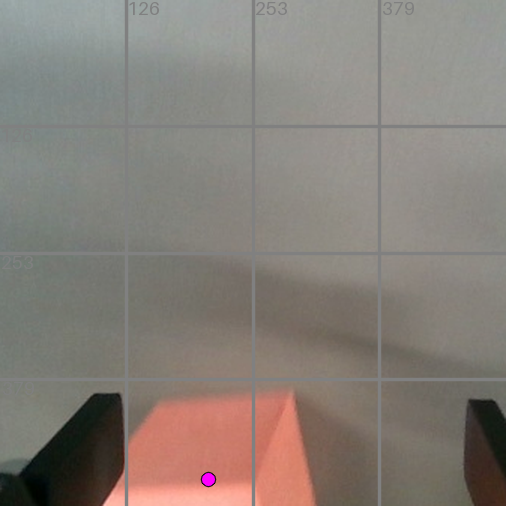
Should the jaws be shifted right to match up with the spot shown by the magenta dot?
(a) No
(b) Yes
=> a
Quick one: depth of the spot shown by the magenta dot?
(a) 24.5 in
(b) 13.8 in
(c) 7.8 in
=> c
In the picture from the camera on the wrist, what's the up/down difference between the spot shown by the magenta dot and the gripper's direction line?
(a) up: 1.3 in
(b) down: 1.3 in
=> b
